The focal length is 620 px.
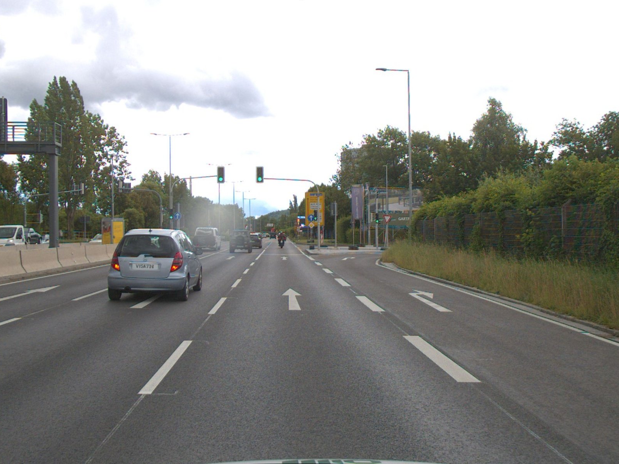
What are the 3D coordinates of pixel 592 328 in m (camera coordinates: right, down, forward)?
(4.93, 1.62, 11.01)

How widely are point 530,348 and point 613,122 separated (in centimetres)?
7898

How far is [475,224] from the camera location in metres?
26.4

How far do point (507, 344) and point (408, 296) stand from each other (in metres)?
6.87

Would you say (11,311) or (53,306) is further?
(53,306)

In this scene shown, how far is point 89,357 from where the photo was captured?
25.0 feet

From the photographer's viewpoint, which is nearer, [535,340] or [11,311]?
[535,340]

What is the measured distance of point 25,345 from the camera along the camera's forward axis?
8.49 m

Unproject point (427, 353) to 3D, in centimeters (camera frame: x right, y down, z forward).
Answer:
(153, 150, 813)

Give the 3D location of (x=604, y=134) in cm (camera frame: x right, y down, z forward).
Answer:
(3649, -1154, 7795)

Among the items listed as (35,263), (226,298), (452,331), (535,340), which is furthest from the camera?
(35,263)

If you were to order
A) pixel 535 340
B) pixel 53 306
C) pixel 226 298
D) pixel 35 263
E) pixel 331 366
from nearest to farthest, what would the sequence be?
pixel 331 366 < pixel 535 340 < pixel 53 306 < pixel 226 298 < pixel 35 263

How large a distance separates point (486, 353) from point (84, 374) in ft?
16.5

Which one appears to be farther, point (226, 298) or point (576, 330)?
point (226, 298)

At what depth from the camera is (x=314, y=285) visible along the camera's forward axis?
19.1 m

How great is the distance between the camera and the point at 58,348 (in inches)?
325

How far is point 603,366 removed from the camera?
7.58 meters

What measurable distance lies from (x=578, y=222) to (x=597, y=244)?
1.90 meters

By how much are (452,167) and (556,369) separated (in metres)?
67.7

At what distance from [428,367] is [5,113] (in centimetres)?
3197

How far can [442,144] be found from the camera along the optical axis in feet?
255

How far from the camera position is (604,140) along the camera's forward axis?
256 ft

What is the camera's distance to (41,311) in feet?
39.0
